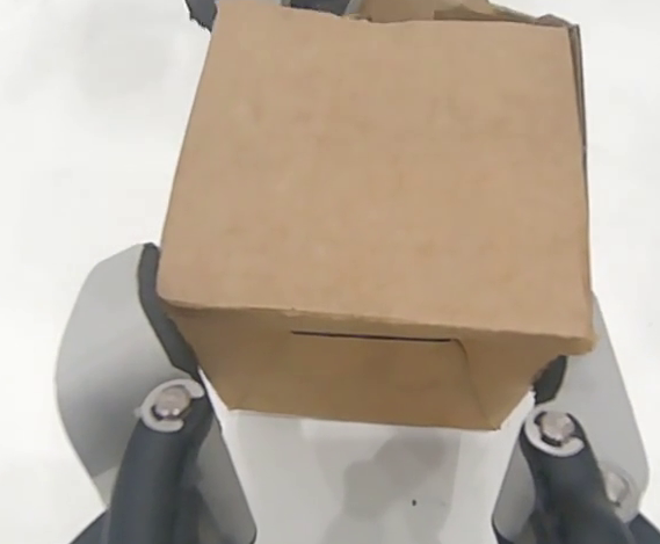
Estimate the distance from the camera to the spot at (498, 363). I'd say 99 millimetres.
What is the distance between the camera and the spot at (419, 471)? It's about 161 millimetres away.
Does the spot at (382, 483) lie farther from the camera than the spot at (530, 1)? Reply YES or NO. NO.
Tell me the distance from the camera to the spot at (398, 480). The spot at (398, 480) sits about 160 millimetres away.
What is the depth value of the spot at (162, 95)? Looks like 239 millimetres.
At what distance from the camera does the spot at (156, 139) appear? About 228 millimetres.
In the actual world, the spot at (162, 95) is how far from the spot at (498, 363)? Just about 195 millimetres.
